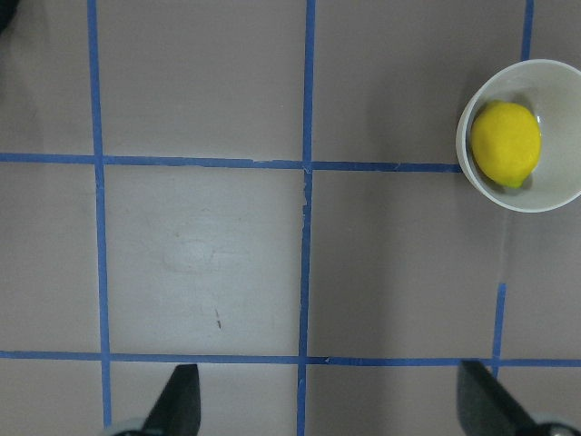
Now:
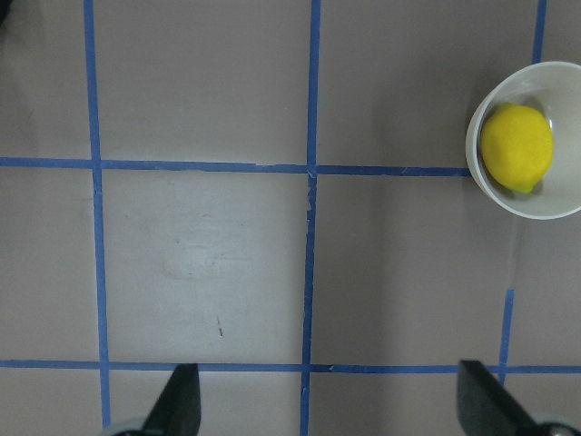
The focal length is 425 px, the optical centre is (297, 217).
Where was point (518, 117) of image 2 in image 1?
[507, 113]
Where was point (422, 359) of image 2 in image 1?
[416, 351]
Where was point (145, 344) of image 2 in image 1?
[145, 336]
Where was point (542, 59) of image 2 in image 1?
[530, 57]
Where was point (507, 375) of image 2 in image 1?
[501, 368]
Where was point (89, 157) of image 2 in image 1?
[92, 153]
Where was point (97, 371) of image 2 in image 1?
[98, 362]
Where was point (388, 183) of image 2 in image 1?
[382, 178]
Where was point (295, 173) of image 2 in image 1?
[291, 168]
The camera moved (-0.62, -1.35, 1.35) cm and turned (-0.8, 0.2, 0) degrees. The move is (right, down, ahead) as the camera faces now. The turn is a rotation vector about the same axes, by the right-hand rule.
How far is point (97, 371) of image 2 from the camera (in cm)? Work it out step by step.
In image 1: (98, 362)
Lens distortion: small
Corrected for the turn = (98, 362) rotated by (0.8, -0.2, 0) degrees = (97, 356)
Parallax in y = 356 − 371 = -15 px
Pixels from centre = 356 − 217 = 139 px
Depth = (focal length × move down − pixels from centre × move ahead) / parallax = (425 × (-1.35) − 139 × 1.35) / (-15) = (-573.75 − 187.65) / (-15) = -761.4 / (-15) = 50.8 cm
